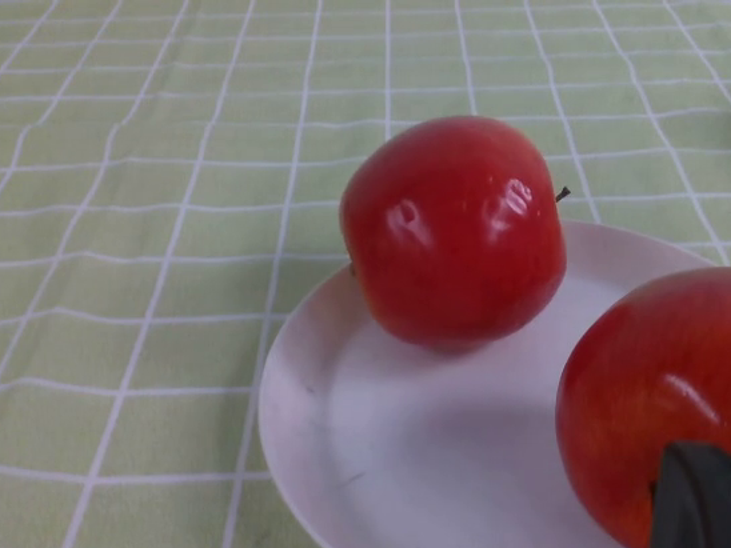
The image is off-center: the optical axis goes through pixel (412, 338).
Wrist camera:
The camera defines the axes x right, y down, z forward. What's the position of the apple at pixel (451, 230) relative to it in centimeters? 1.2, -3.3, 24.6
